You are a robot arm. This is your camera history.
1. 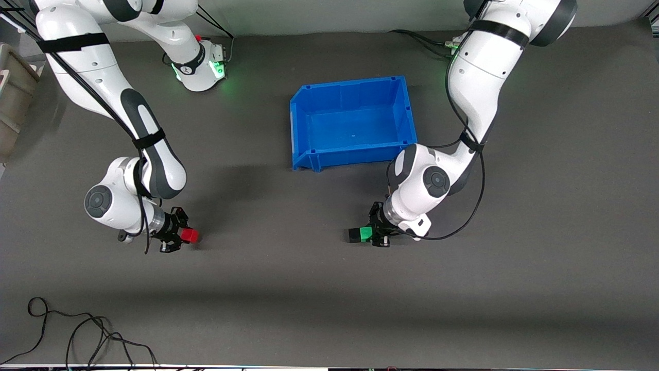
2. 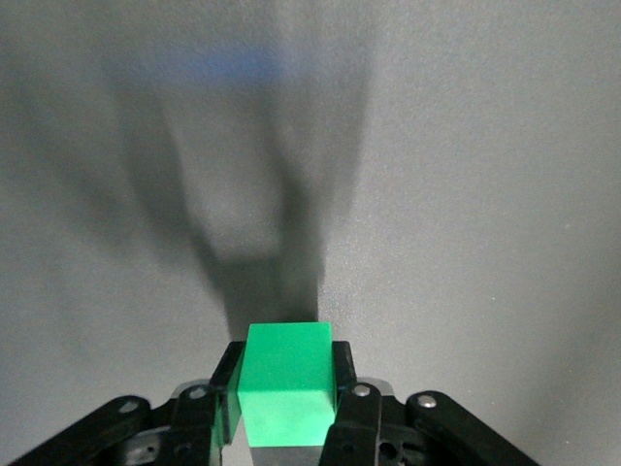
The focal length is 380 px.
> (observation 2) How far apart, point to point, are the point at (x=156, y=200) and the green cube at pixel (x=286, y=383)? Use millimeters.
84 mm.
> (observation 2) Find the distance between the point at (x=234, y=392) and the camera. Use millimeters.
134 mm.
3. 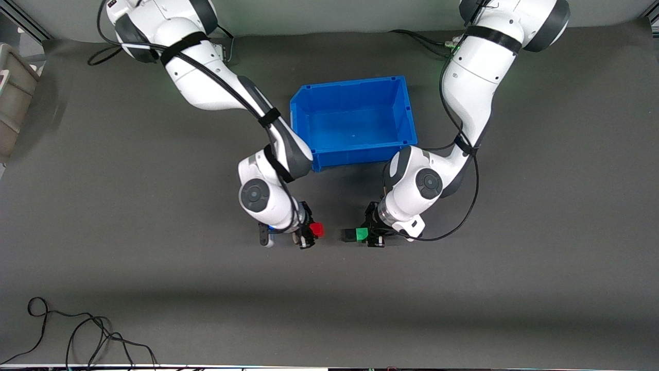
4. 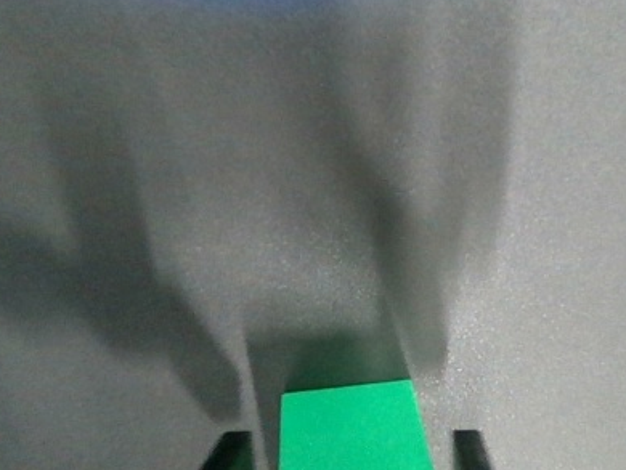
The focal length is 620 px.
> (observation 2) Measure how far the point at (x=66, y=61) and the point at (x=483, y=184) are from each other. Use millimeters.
156 mm.
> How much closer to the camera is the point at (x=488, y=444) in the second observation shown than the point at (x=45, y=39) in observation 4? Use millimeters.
31 mm.
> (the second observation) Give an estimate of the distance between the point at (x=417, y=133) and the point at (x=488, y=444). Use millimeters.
102 mm.
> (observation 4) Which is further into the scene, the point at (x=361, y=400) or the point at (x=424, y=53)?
The point at (x=361, y=400).
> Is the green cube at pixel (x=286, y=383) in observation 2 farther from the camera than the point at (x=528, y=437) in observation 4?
Nope.
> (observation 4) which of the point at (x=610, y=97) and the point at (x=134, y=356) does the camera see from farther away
The point at (x=134, y=356).
